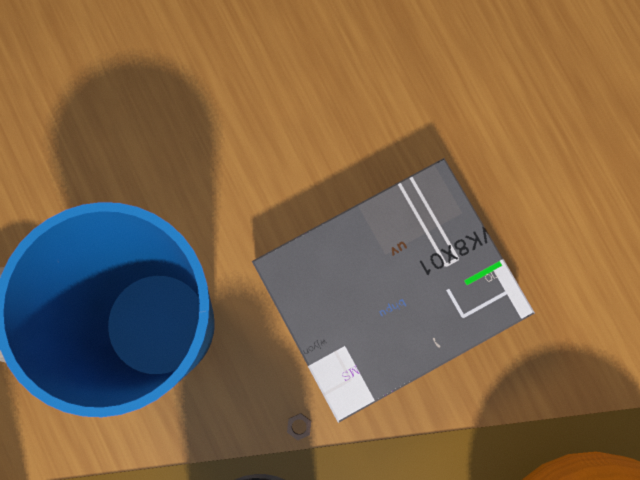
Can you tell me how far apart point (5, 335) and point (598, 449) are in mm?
241

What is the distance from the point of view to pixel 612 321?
367 mm

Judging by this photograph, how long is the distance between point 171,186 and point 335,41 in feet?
0.325

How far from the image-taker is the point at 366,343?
0.338 metres

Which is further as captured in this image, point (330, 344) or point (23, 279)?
point (330, 344)

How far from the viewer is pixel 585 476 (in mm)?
301

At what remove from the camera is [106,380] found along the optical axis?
319mm

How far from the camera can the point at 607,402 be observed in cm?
36.2

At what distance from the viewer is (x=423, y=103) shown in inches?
15.06

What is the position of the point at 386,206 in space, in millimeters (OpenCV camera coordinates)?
(27, -14, 347)

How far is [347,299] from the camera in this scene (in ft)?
1.118

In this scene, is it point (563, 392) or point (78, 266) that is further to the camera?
point (563, 392)

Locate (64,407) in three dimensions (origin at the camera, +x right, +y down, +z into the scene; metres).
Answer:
(-0.080, 0.052, 0.266)

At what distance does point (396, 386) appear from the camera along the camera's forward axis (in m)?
0.335

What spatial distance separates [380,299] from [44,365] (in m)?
0.130

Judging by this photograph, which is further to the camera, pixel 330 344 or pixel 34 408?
pixel 34 408

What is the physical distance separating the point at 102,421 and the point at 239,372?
2.41 inches
